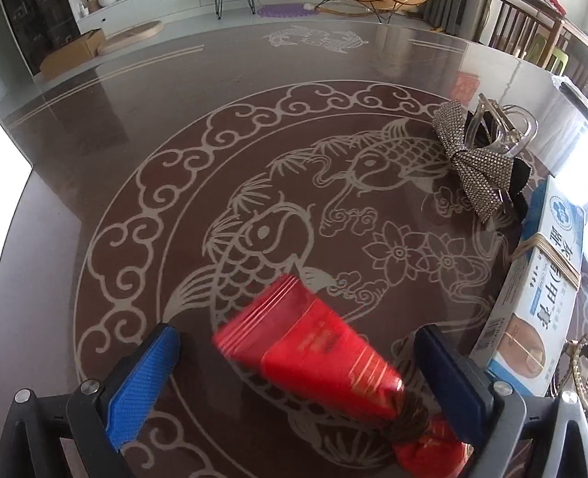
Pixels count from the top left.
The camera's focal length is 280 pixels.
nearer the camera, point column 133, row 414 or point column 80, row 84: Point column 133, row 414
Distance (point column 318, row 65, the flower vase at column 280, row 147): Can't see any flower vase
farther of point column 82, row 125 and the rhinestone bow clip: Point column 82, row 125
dark round table in view: True
